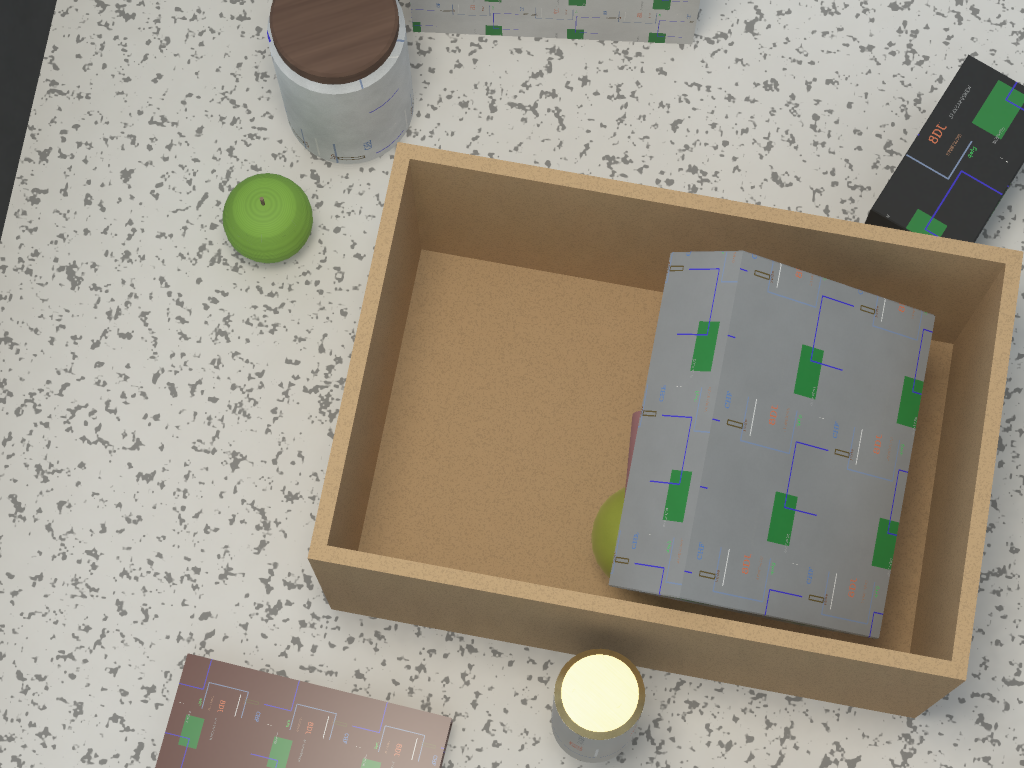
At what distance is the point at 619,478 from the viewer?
1.469 m

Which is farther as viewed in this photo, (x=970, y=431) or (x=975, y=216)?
(x=975, y=216)

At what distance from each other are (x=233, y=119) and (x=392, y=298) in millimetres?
228

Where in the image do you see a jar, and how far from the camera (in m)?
(343, 75), 1.393 m

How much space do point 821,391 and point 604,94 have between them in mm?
334

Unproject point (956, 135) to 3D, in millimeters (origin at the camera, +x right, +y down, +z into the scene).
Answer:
(289, -162, 1460)

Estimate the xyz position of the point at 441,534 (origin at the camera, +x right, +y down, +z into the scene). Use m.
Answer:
(-0.046, 0.098, 1.460)

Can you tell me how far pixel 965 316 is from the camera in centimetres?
143.6

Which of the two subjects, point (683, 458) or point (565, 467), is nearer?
point (683, 458)

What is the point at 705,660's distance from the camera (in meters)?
1.367

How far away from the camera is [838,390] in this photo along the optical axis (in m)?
1.316

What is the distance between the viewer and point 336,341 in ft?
4.915

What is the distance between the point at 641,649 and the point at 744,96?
408 mm

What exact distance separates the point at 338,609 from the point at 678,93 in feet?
1.395

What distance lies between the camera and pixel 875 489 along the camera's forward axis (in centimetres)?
133.6

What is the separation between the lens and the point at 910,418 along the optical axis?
1.352 meters

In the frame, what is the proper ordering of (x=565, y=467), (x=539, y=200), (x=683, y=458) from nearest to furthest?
(x=683, y=458)
(x=539, y=200)
(x=565, y=467)

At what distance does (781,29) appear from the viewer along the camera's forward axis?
5.112ft
